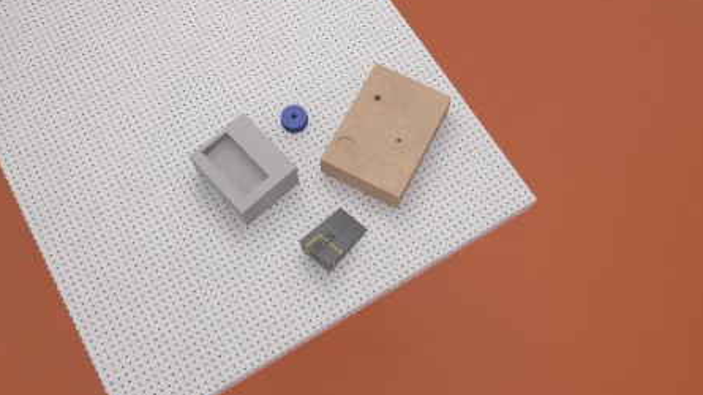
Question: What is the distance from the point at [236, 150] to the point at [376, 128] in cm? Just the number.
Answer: 16.5

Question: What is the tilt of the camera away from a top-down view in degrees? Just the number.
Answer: 20

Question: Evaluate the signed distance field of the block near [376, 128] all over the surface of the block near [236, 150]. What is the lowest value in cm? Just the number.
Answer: 2.9

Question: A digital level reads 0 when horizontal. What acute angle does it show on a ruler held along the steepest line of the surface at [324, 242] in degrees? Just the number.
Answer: 29

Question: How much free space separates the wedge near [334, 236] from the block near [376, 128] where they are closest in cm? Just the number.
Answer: 2.8

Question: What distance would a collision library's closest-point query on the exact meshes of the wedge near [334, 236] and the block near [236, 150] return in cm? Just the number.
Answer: 5.7

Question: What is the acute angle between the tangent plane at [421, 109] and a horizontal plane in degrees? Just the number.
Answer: 0

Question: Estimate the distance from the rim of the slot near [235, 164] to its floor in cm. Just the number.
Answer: 1.6

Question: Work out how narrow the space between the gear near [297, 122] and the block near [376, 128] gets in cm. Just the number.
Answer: 4.3

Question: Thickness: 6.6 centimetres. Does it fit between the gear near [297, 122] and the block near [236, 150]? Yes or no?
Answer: no

